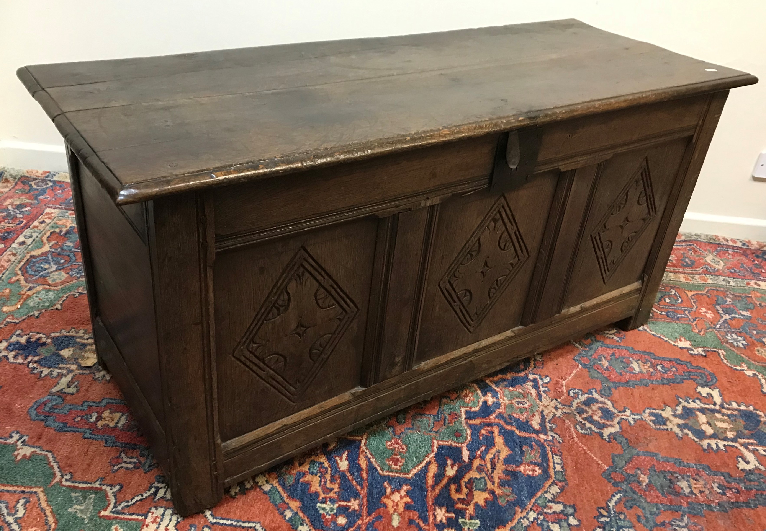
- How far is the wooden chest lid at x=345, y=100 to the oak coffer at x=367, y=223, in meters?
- 0.20 m
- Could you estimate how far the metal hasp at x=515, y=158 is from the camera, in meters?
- 1.65 m
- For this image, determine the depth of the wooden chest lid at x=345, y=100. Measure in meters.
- 1.61 m
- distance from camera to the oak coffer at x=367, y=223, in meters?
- 1.58 m
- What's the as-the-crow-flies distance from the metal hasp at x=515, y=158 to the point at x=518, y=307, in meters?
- 0.38 m
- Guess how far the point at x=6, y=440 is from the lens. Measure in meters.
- 1.74 m
